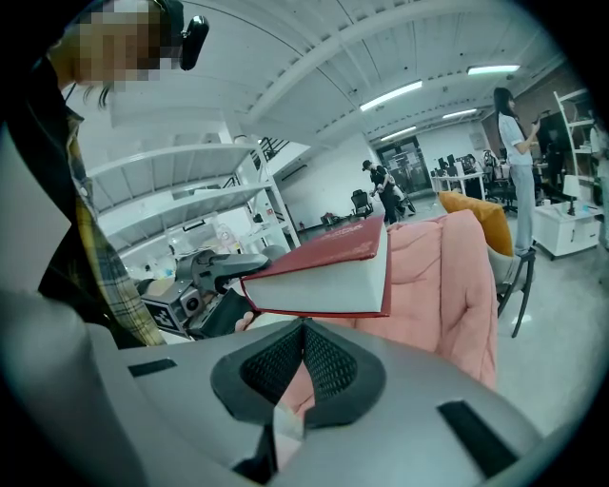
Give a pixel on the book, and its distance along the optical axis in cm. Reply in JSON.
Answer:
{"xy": [327, 277], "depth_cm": 12.2}

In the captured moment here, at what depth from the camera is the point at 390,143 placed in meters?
4.242

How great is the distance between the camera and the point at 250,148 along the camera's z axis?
1218 mm

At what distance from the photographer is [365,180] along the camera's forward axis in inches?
160.65

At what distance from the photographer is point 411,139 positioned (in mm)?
3810

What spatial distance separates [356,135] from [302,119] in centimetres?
223.1

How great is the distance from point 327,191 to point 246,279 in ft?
16.962

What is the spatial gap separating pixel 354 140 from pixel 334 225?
2919 mm

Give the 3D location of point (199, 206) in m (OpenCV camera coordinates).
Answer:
(-0.836, -0.315, 0.968)

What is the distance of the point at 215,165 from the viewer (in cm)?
123.2

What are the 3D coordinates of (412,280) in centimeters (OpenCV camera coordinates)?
(40.3, 12.6, 46.0)

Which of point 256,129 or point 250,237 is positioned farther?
point 256,129

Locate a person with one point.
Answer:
[519, 161]

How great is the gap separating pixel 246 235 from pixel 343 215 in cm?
428.3

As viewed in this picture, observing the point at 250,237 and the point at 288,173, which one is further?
the point at 288,173

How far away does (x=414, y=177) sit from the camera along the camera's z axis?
4271 millimetres

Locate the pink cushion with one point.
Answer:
[447, 284]

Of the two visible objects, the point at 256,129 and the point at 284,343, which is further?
the point at 256,129

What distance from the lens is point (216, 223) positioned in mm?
1016

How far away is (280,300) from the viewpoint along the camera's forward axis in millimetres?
155
